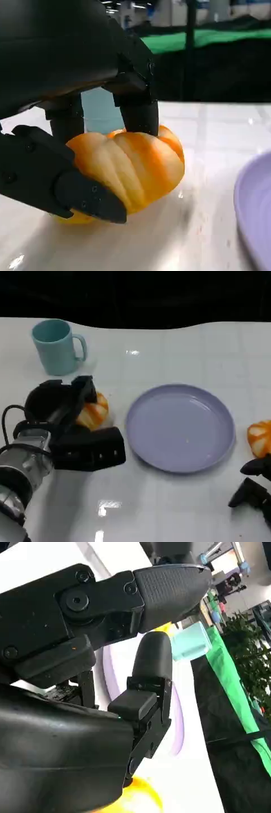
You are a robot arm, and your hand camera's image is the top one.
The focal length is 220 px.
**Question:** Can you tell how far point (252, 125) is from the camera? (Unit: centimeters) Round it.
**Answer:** Its depth is about 32 centimeters.

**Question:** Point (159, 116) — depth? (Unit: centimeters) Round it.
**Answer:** Somewhere near 38 centimeters.

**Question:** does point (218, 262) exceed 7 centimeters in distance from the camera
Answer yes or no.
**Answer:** yes

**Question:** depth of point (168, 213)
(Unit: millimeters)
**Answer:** Point (168, 213) sits about 172 millimeters away.

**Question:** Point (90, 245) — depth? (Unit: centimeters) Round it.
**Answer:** Depth: 15 centimeters.

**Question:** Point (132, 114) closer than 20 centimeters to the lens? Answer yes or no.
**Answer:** yes

